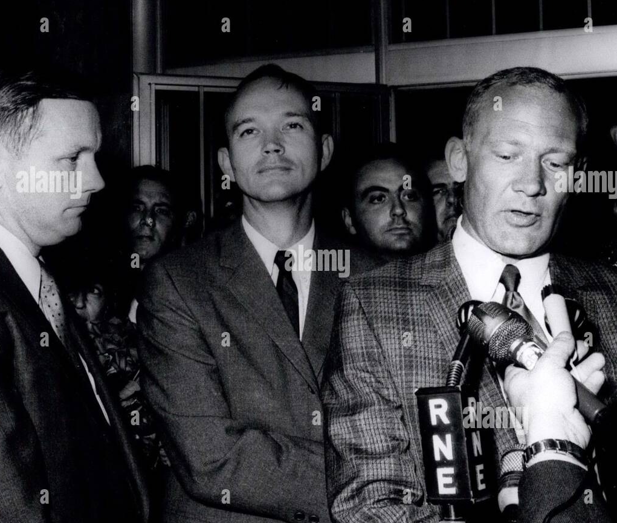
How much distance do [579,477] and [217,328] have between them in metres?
0.90

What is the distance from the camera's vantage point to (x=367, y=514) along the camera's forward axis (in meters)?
2.12

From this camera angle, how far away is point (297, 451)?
2218 mm

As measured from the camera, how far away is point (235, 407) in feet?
7.33

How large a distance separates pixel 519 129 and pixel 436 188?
0.24 metres

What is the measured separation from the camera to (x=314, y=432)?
7.34ft

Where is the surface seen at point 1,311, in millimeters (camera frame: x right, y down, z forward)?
(-728, 119, 2221)

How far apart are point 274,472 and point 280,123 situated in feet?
2.82

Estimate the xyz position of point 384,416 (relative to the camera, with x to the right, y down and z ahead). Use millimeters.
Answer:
(175, 359, 2158)

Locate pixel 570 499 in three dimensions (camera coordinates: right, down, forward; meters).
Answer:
(0.57, 0.52, 2.01)

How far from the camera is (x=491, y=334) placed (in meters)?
2.23

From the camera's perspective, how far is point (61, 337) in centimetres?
228

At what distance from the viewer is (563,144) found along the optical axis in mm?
2274

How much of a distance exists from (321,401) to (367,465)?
0.65 feet

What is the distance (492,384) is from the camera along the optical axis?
2232 mm

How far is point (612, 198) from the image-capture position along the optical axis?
2.33 metres

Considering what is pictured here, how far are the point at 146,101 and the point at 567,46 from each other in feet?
3.55

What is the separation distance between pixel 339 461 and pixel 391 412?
0.17 m
